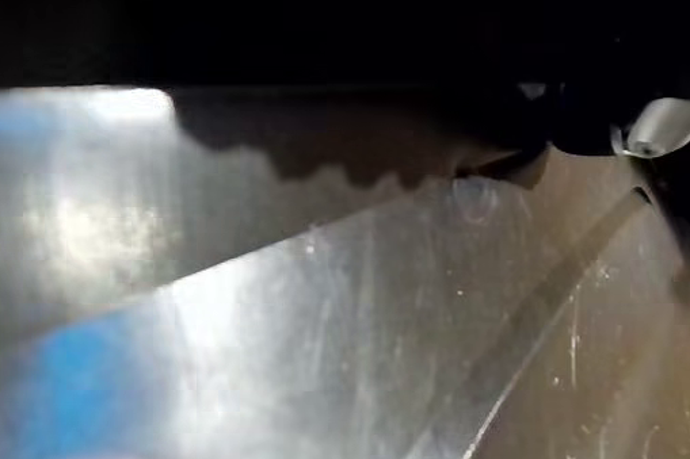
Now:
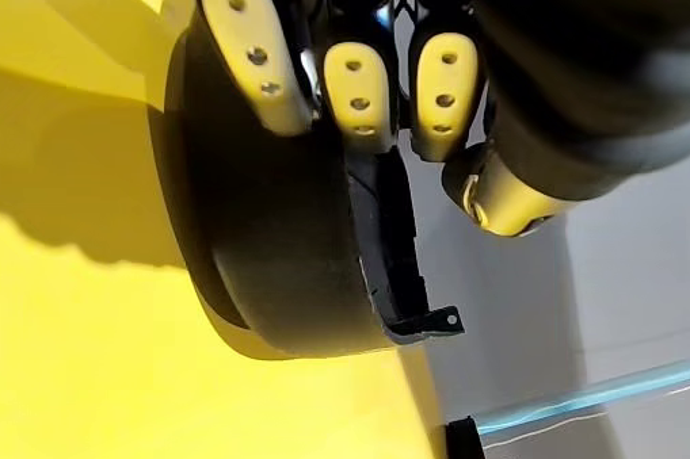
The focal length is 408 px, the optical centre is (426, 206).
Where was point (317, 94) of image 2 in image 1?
moved
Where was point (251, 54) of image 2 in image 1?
moved
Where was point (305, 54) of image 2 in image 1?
moved
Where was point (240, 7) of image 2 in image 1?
moved
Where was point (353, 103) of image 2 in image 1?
moved
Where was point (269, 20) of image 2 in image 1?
moved
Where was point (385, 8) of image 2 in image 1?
moved
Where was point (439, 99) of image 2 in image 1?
moved
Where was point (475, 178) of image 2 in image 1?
on the gripper
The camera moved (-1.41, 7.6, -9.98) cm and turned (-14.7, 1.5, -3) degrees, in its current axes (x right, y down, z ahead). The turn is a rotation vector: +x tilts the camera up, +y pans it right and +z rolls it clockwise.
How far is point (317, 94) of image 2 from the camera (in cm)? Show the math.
In image 1: it moved, so can't triangulate
Depth ≈ 10.0 cm
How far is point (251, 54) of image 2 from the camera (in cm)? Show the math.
In image 1: it moved, so can't triangulate
Depth ≈ 8.3 cm
